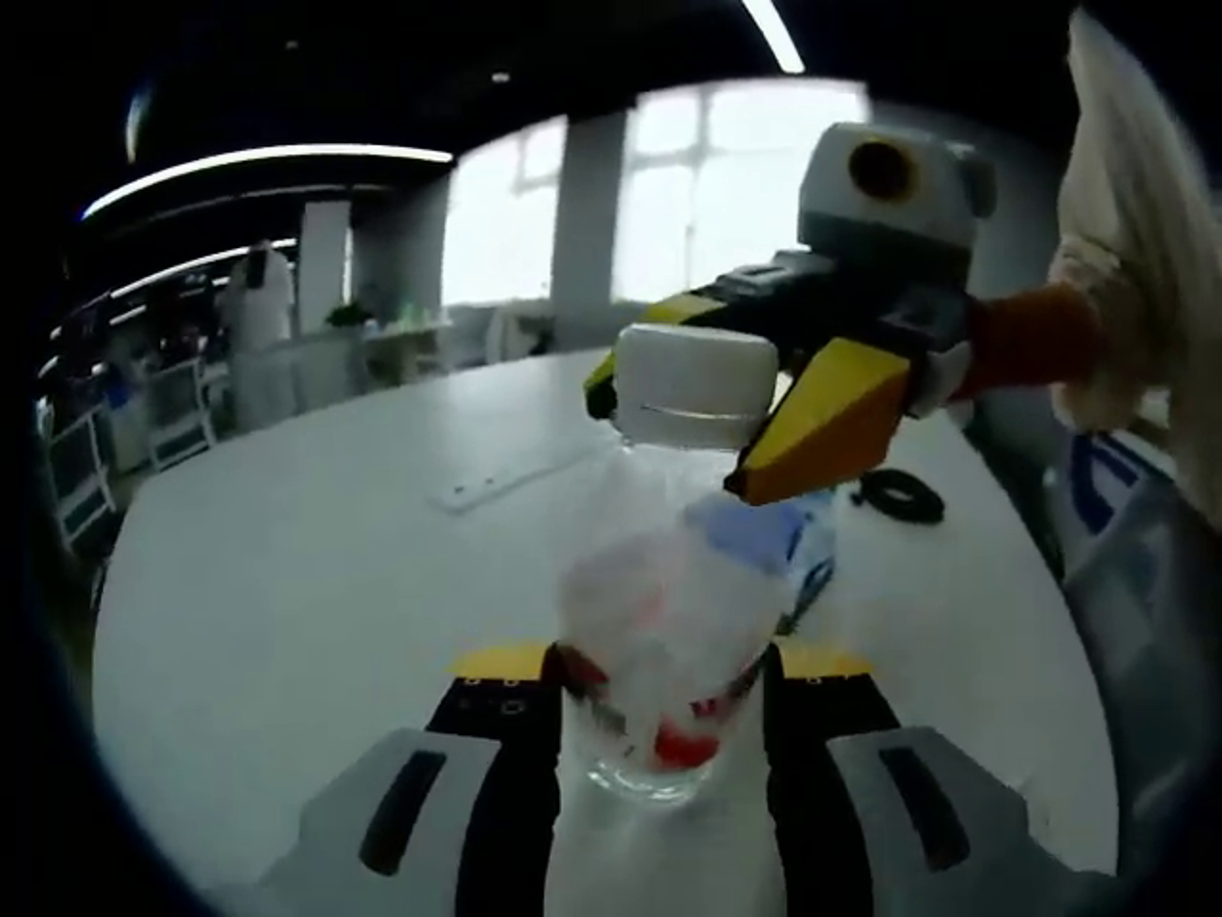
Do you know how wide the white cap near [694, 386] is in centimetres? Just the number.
3.0
